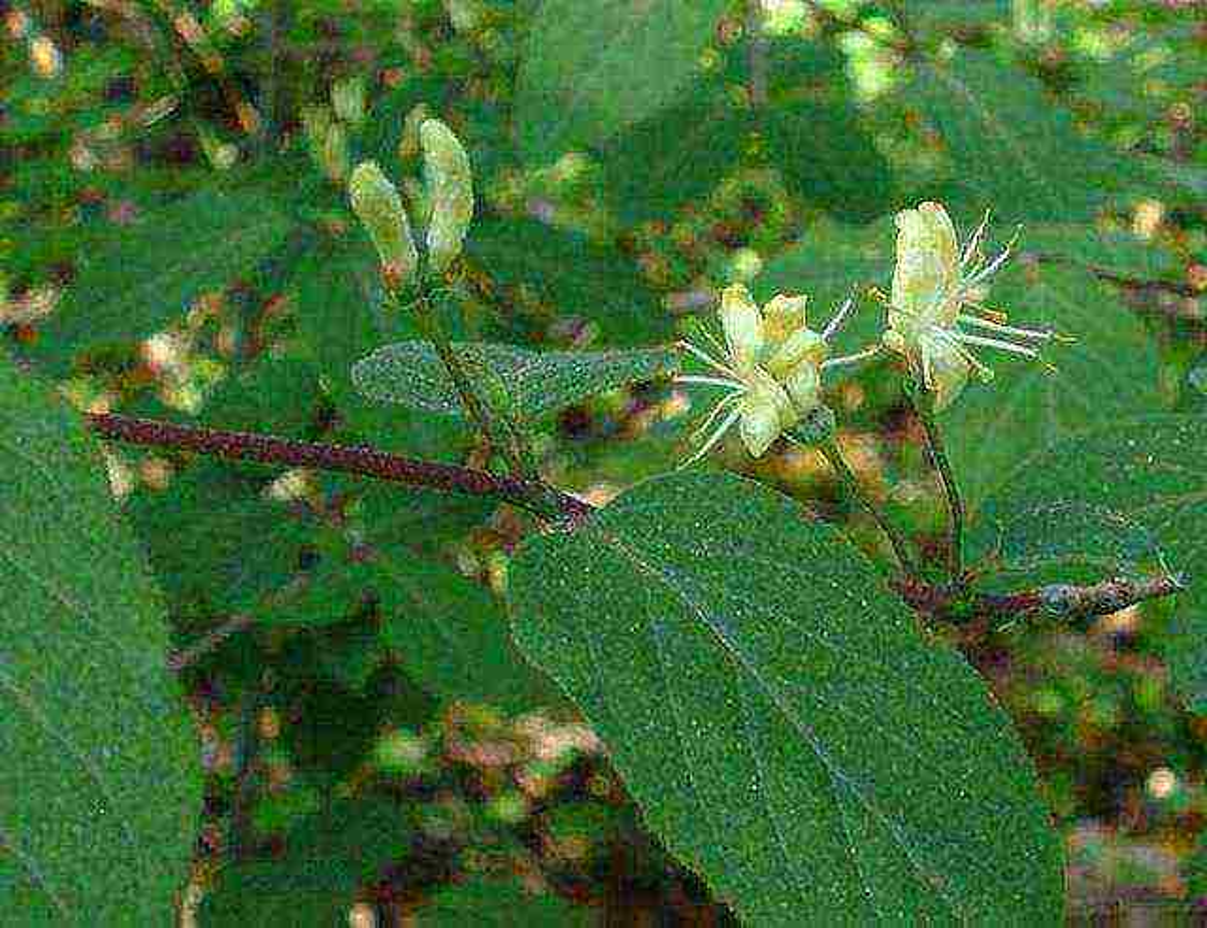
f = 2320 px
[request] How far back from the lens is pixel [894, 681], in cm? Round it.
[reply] around 15 cm
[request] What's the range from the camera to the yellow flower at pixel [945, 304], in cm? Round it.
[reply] around 17 cm
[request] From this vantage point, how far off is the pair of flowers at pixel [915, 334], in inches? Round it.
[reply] around 7 in
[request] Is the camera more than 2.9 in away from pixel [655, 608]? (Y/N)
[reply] Y
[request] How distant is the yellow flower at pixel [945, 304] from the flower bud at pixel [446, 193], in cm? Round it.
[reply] around 4 cm
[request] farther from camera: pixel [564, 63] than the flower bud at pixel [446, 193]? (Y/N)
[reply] Y
